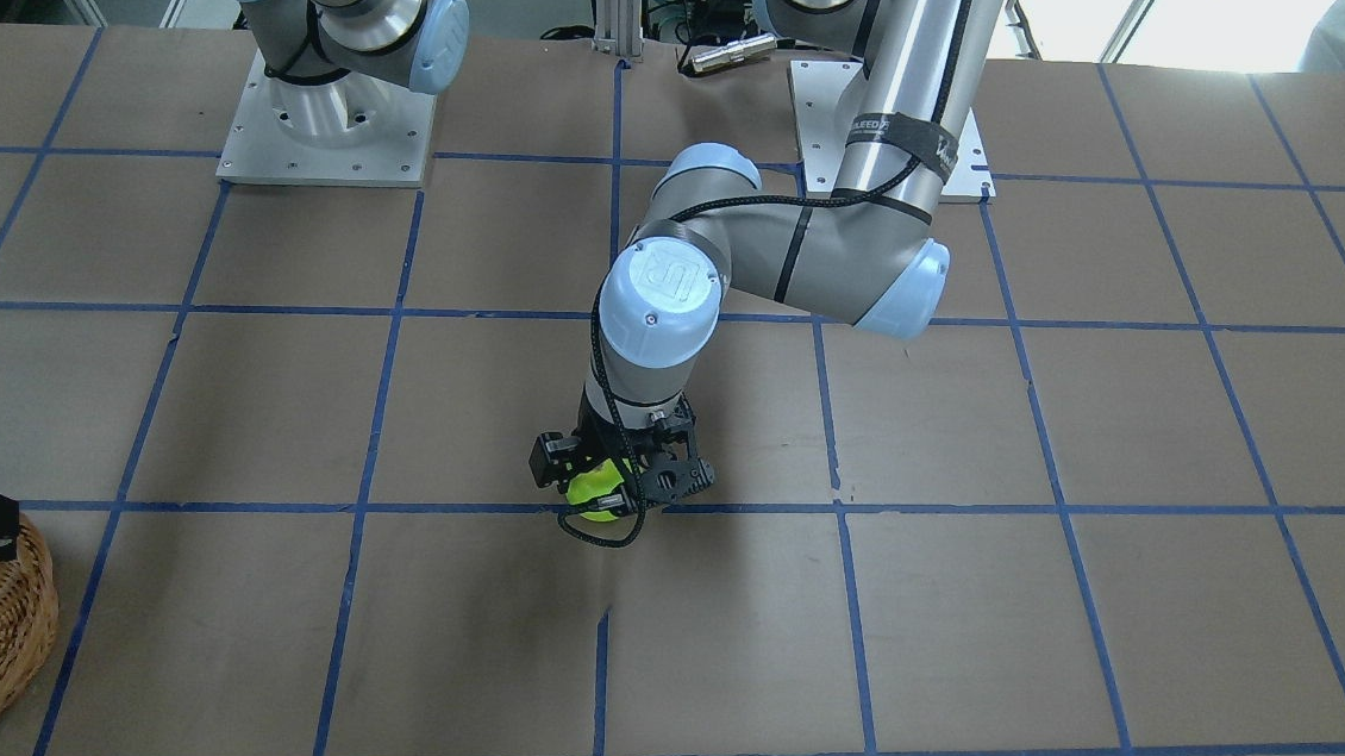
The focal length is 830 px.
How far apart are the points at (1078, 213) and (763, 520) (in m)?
0.615
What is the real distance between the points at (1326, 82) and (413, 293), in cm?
134.3
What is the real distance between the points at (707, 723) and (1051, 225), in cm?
75.9
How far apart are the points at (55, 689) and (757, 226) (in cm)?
74.0
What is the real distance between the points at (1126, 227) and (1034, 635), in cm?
57.9
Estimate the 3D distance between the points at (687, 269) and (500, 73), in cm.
76.6
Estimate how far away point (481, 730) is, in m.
0.743
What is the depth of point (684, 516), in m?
0.852
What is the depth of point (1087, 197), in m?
1.096
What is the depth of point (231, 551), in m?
0.810
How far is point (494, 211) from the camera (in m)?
1.037
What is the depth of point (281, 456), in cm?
86.4
